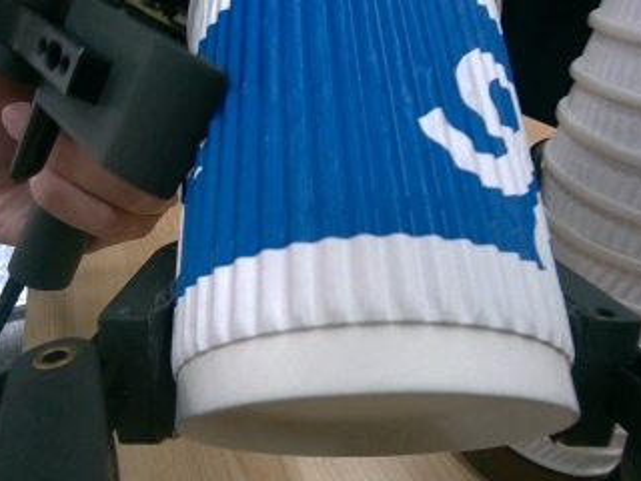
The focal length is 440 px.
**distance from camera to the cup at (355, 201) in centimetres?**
It's 5.7 cm away.

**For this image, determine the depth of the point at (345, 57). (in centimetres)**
About 6.2 cm from the camera.

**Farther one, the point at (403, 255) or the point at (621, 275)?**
I'd go with the point at (621, 275).

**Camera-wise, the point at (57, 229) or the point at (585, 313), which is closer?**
It looks like the point at (585, 313) is nearer.

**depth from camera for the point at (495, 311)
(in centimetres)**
Around 5.6 cm.

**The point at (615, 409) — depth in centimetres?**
Close to 7.2 cm.

